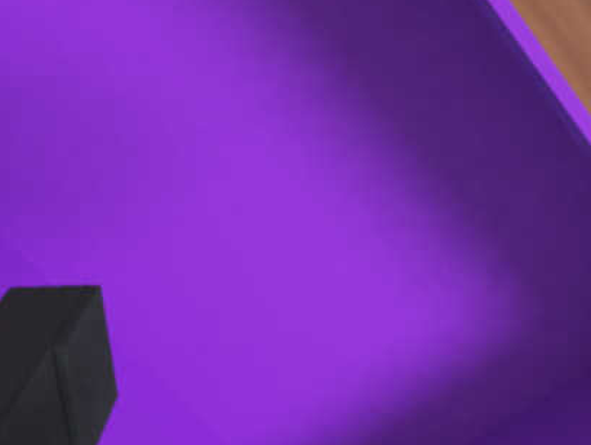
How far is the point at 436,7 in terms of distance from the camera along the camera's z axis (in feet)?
0.696

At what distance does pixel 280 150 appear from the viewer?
23.1 cm

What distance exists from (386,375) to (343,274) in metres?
0.041

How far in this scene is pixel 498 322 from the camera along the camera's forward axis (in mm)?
254

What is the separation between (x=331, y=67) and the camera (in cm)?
22.0

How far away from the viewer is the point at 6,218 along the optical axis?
9.58 inches

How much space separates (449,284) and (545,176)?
4.5cm

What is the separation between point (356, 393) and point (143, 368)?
2.76 inches

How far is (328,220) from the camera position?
0.241m

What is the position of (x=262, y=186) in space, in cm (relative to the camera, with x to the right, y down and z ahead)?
(-1.0, -1.1, 23.6)

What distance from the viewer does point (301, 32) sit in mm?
216

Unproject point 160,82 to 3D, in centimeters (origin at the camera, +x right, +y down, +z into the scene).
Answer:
(-3.8, -3.9, 22.4)

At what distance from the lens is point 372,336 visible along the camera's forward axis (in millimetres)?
258

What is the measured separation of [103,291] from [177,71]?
0.247 feet

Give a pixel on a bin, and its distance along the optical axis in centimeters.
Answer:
[256, 176], 23.5 centimeters
